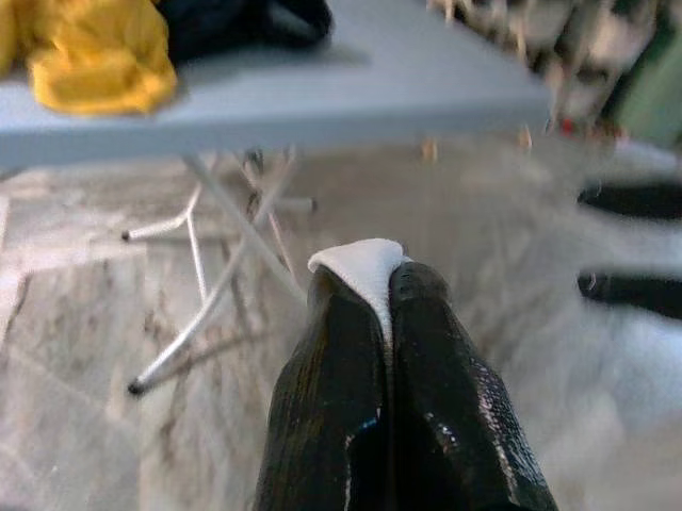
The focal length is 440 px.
Query: Which object, pixel (65, 70) or pixel (140, 457), has more distance to the camera?
Result: Pixel (140, 457).
Query: Which object, pixel (368, 91) or pixel (68, 324), has more distance to the camera?
Result: Pixel (68, 324).
Query: Which object, pixel (193, 382) or pixel (163, 483), has more distance to the camera?
Result: Pixel (193, 382).
Query: What distance is pixel (53, 131) from the camera at?
Result: Around 38.7cm.
Query: Between pixel (68, 324) and pixel (140, 457), how far is it?
Result: Around 38.3cm.
